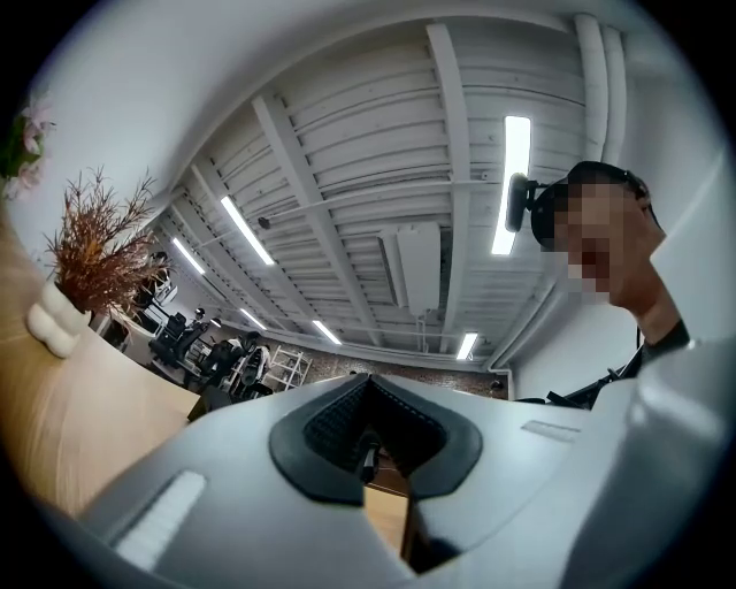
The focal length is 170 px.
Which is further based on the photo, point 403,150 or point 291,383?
point 291,383

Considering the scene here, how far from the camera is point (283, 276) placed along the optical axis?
3607mm

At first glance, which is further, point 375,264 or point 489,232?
point 375,264

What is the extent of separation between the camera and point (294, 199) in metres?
2.184

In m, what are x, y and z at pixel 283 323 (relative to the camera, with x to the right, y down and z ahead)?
(-2.734, 1.024, 5.338)

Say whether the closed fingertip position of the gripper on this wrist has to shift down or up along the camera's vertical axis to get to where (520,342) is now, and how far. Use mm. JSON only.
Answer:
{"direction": "down", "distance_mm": 844}

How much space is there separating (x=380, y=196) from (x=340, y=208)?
22.32 inches

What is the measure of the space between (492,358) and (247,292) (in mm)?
6316

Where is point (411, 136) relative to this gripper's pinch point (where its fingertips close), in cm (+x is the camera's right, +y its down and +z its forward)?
(42.4, -157.3, 120.2)

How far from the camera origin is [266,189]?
2131mm

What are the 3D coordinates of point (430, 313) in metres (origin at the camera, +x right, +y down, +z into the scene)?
(1.279, 0.414, 3.325)

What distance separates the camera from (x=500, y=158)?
1175 mm

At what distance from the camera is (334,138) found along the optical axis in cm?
148.4

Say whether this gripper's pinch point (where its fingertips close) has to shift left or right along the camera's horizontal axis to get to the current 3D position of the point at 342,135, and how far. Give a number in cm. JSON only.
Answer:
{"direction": "left", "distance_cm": 26.5}

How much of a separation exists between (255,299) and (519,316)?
6.347 meters

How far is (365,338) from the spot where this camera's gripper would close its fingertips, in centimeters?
485.6

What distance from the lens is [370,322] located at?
3857mm

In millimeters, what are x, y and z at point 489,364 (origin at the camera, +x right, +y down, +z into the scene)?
(2764, 1610, 3265)

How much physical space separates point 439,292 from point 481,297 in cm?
73.4

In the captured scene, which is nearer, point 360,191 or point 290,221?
point 360,191

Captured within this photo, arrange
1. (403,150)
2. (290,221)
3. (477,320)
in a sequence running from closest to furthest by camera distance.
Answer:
1. (403,150)
2. (290,221)
3. (477,320)

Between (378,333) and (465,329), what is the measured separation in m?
2.056

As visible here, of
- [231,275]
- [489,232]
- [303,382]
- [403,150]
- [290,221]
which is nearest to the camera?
[403,150]

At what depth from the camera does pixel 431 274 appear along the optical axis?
2183 millimetres

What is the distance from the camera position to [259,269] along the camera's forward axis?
3826 mm

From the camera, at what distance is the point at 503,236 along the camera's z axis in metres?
1.276

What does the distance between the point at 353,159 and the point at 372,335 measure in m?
3.585
